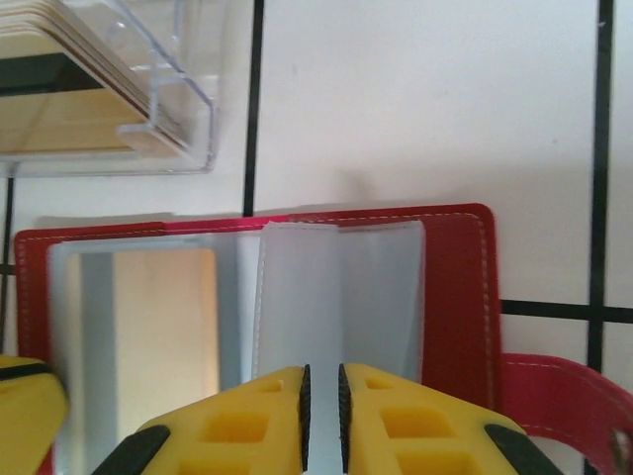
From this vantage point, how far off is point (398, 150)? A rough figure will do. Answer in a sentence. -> I'd estimate 12 centimetres.
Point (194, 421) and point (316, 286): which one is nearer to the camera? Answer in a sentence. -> The nearer one is point (194, 421).
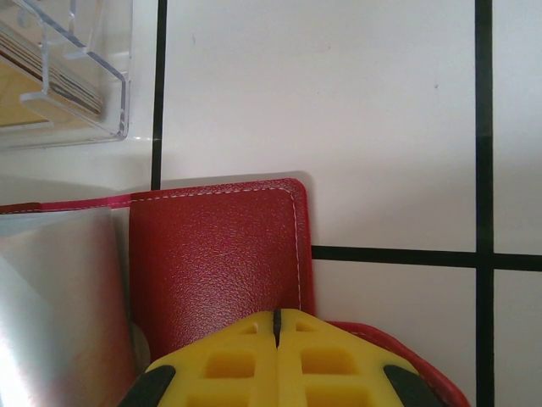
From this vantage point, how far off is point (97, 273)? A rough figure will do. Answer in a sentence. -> I'd estimate 9 centimetres.
